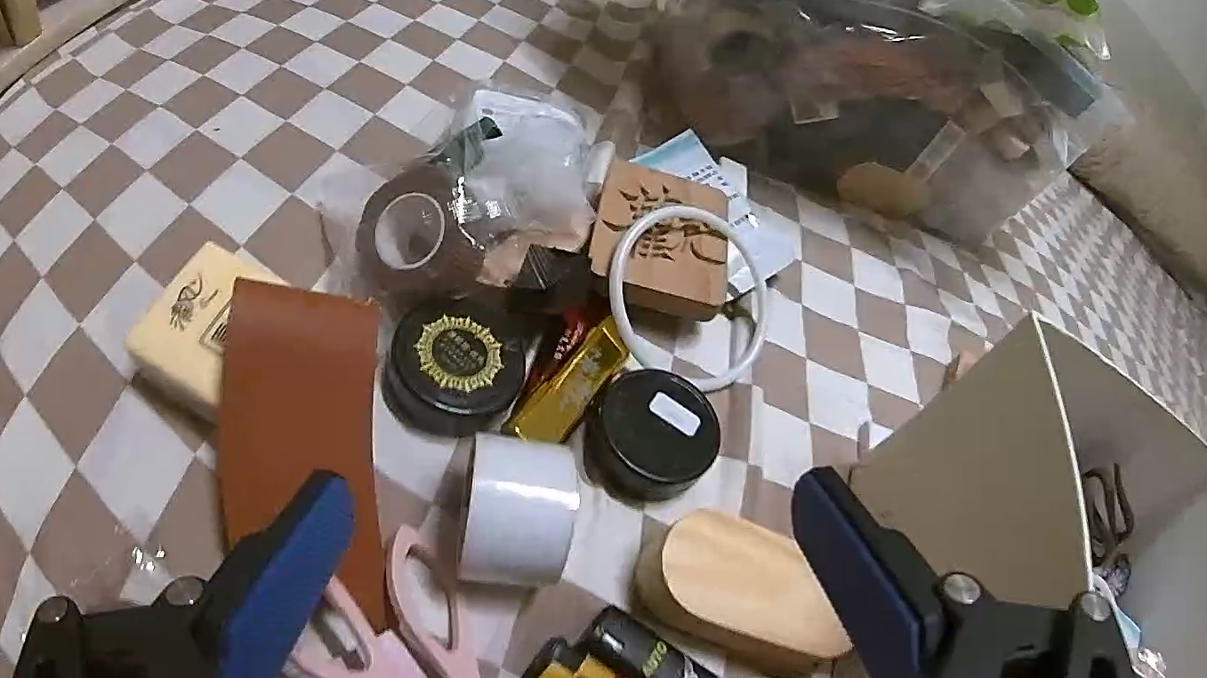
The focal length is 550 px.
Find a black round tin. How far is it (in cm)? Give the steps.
Location: (652, 431)
Edge pixels: (593, 405), (710, 467)
Size in pixels = √((710 - 593)² + (467 - 405)²) = 132 px
Actual size ≈ 5.0 cm
Distance = focal length × actual size / size in pixels = 550 × 5.0 / 132 = 20.8 cm
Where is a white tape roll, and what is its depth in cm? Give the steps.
Location: (523, 503)
Edge pixels: (468, 506), (577, 518)
Size in pixels = √((577 - 468)² + (518 - 506)²) = 110 px
Actual size ≈ 2.9 cm
Distance = focal length × actual size / size in pixels = 550 × 2.9 / 110 = 14.5 cm
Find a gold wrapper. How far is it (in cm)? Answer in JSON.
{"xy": [553, 410], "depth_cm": 18.8}
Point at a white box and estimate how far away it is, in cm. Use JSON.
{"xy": [977, 479], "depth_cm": 13.8}
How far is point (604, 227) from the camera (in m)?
0.241
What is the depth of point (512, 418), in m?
0.184
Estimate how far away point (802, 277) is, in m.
0.302
